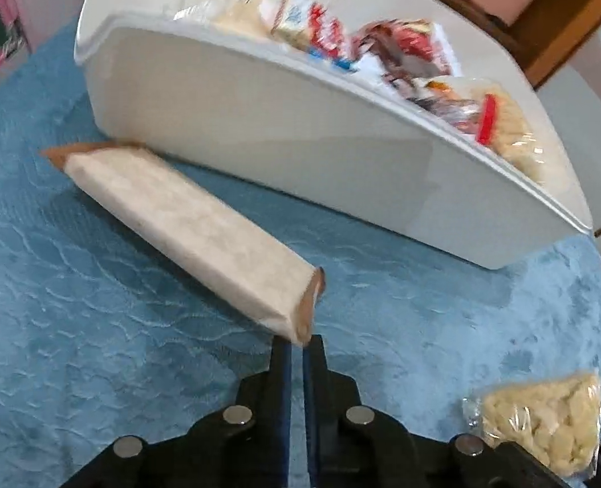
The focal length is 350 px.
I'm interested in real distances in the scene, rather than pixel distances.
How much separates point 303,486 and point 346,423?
0.272 ft

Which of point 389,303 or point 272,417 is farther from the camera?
point 389,303

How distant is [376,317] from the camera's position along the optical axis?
0.589ft

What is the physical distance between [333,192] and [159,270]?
9.6 centimetres

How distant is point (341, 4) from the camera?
0.285 m

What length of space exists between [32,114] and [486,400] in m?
0.313

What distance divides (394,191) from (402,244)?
49 millimetres

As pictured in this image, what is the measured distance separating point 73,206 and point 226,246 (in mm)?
86

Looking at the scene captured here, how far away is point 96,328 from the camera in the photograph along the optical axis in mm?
126

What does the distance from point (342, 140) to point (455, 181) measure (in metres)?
0.058

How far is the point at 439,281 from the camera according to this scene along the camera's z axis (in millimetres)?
209

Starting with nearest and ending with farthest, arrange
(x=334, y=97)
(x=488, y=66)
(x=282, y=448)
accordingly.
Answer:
(x=282, y=448) < (x=334, y=97) < (x=488, y=66)

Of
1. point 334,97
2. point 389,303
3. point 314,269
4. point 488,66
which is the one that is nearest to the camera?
point 334,97

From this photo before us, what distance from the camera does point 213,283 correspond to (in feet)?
0.392

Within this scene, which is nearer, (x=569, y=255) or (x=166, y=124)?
(x=166, y=124)

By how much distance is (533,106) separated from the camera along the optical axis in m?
0.243

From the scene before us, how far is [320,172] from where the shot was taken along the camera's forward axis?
17.0 cm

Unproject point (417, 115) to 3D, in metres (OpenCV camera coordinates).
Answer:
(0.047, -0.052, 0.129)

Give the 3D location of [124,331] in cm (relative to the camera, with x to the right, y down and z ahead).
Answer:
(-7.3, 3.6, 13.0)

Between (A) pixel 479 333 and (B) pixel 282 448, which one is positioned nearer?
(B) pixel 282 448

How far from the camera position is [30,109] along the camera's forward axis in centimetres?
15.6

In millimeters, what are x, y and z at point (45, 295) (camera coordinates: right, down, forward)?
(-110, 21, 122)

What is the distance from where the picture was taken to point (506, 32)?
2.217ft
